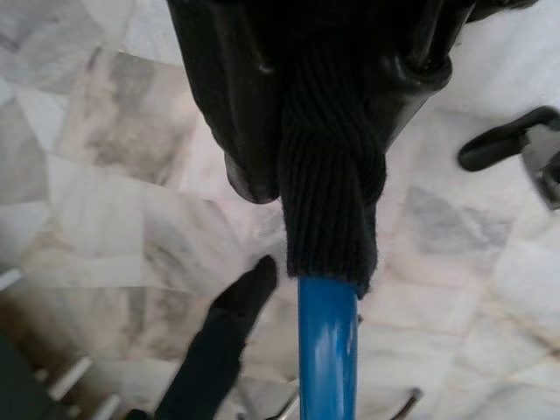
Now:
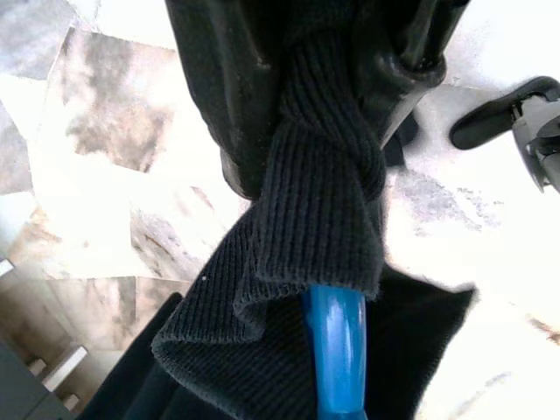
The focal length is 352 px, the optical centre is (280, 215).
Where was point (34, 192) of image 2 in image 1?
[49, 201]
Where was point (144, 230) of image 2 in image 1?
[157, 241]
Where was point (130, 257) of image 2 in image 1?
[141, 267]
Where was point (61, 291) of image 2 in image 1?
[69, 300]
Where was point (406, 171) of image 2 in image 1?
[415, 190]
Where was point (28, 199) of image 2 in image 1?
[42, 208]
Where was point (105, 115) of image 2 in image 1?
[125, 130]
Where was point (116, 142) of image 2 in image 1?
[135, 155]
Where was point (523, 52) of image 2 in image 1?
[527, 83]
